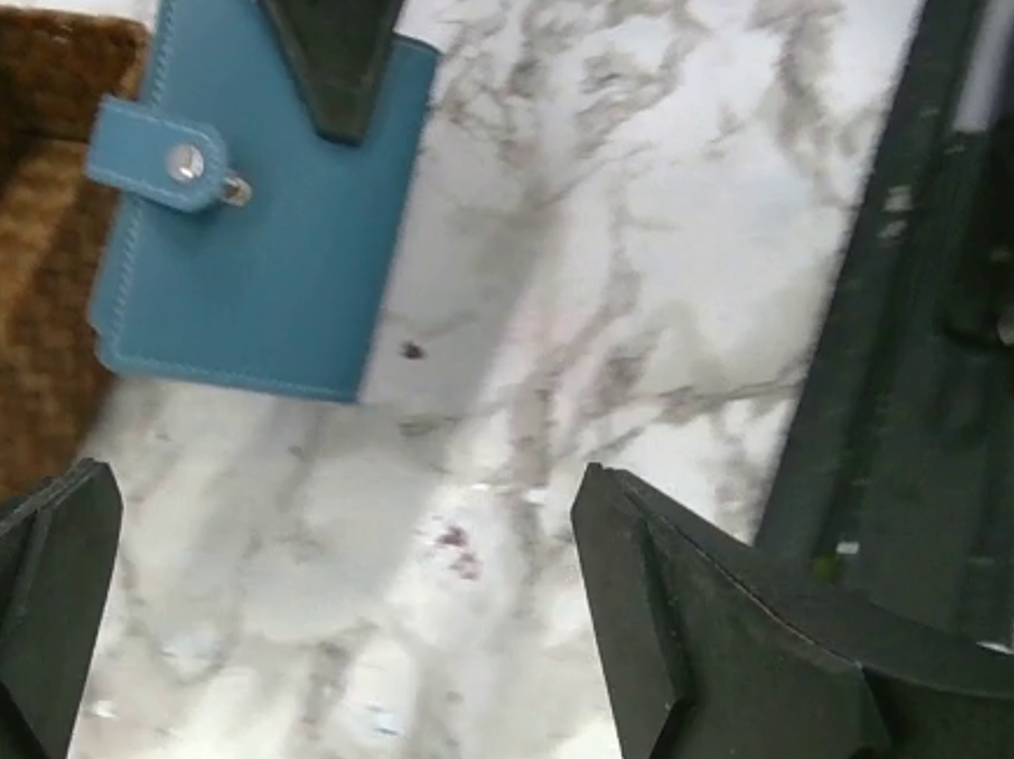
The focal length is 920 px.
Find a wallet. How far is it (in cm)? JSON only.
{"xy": [246, 260], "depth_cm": 24.1}
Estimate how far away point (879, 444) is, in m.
0.33
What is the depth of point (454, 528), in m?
0.33
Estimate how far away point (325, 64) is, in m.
0.24
